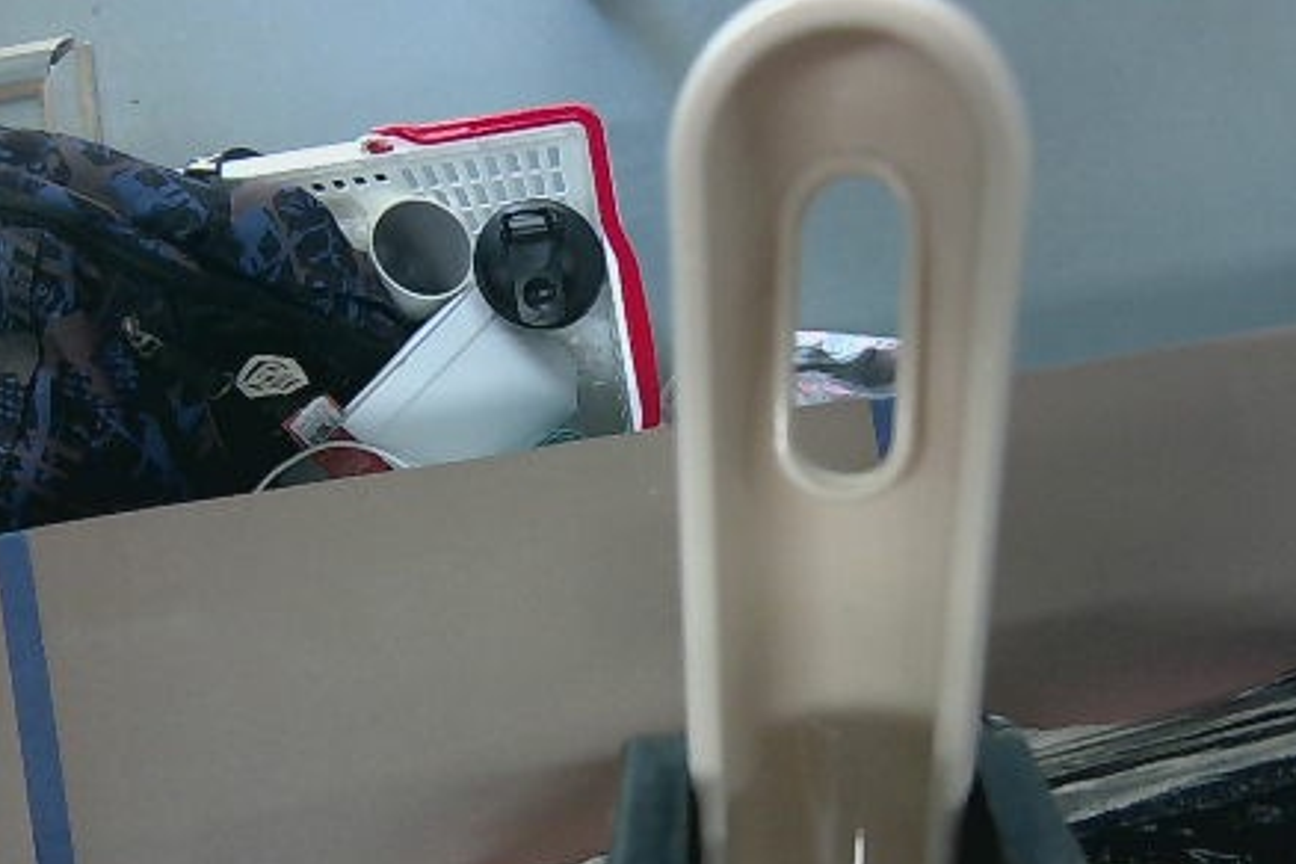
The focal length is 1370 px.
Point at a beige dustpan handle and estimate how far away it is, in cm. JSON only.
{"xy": [835, 584], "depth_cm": 14.4}
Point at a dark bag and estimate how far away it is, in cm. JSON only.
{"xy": [45, 326], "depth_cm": 95.1}
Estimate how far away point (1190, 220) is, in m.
1.232
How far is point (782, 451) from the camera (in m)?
0.143
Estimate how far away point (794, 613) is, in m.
0.146
